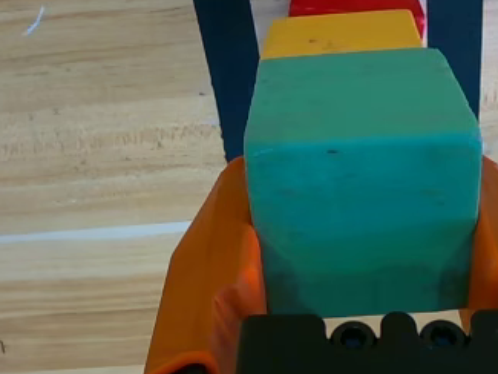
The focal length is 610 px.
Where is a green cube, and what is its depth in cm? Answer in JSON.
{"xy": [360, 184], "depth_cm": 10.8}
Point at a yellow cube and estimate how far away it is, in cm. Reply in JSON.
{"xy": [340, 34], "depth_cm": 15.7}
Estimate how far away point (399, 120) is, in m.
0.108
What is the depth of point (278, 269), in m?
0.118
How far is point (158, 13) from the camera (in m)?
0.215
